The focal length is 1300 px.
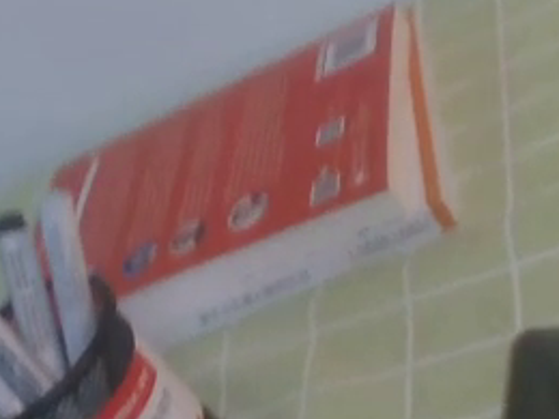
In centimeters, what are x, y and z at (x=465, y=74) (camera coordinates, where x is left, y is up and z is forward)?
(-9.5, 7.0, 69.0)

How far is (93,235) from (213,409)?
6.40 inches

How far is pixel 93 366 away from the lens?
1.676 feet

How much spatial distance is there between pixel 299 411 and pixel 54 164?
15.05 inches

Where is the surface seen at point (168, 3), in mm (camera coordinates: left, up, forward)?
(69, 131, 819)

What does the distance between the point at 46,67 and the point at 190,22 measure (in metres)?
0.11

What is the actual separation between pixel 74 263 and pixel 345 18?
1.115 feet

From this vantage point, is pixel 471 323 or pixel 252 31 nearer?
pixel 471 323

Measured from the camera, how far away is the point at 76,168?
0.80 m

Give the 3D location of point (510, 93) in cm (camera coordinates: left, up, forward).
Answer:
(-11.1, 5.7, 65.4)

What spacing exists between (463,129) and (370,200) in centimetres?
8.6

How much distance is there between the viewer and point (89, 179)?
782 millimetres

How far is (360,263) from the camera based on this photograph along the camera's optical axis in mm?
614

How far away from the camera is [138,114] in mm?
871

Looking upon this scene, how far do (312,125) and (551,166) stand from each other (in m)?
0.13

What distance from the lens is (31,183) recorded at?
2.890 ft

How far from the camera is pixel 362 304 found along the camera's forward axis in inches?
23.45

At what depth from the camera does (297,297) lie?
625 millimetres

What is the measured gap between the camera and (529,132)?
0.62m
